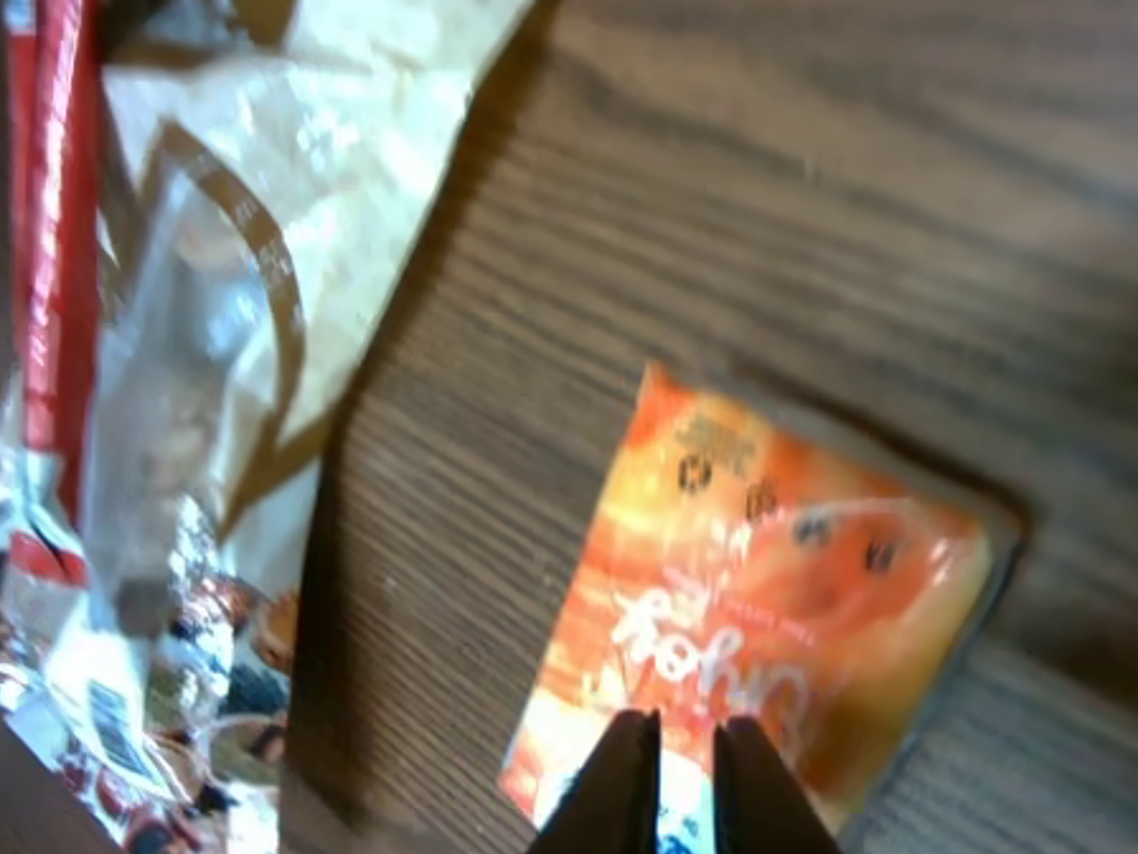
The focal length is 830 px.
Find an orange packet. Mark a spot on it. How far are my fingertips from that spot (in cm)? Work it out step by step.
Where the fingertips would meet: at (692, 756), depth: about 9.5 cm
Orange packet: at (793, 568), depth: about 9.9 cm
Forward = object depth - fingertip depth = 9.9 - 9.5 = 0.4 cm
Right of the fingertips: about 1.2 cm
Down from the fingertips: about -2.1 cm
Straight-line distance = sqrt(forward^2 + right^2 + down^2) = sqrt(0.4^2 + 1.2^2 + (-2.1)^2) = 2.5 cm
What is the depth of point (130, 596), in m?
0.16
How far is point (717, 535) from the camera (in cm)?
10.3
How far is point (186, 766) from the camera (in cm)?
16.0
